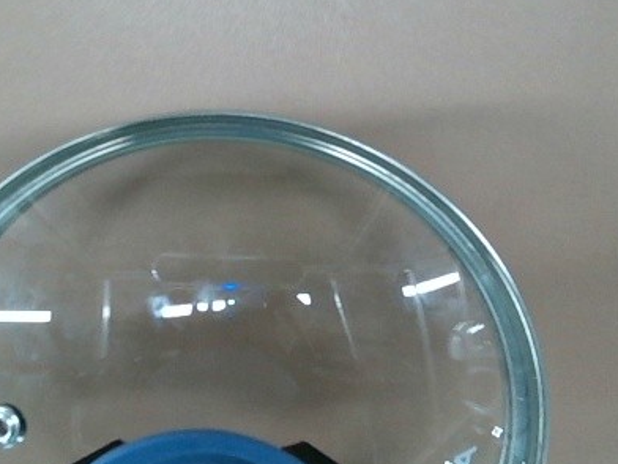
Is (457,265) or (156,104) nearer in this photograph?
(457,265)

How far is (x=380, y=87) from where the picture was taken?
0.719 feet

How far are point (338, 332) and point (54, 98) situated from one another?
5.26 inches

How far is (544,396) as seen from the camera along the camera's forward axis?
0.181 m

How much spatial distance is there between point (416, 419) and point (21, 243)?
157 millimetres

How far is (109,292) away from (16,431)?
5.6 cm

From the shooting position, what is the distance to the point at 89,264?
21.6 cm

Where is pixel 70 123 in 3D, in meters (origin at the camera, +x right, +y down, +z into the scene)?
(-0.086, -0.039, 0.212)

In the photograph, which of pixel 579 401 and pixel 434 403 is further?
pixel 579 401

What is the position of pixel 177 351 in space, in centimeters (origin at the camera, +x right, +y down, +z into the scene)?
(-5.0, 4.5, 22.9)

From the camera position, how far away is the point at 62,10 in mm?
200

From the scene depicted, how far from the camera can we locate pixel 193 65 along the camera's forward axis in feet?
0.689

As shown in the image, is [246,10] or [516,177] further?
[516,177]

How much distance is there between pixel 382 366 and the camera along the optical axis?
0.234 metres

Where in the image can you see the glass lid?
(218, 305)

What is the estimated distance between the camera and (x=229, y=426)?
23.7 centimetres

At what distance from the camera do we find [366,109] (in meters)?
0.221

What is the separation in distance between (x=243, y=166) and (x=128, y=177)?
4.1 centimetres
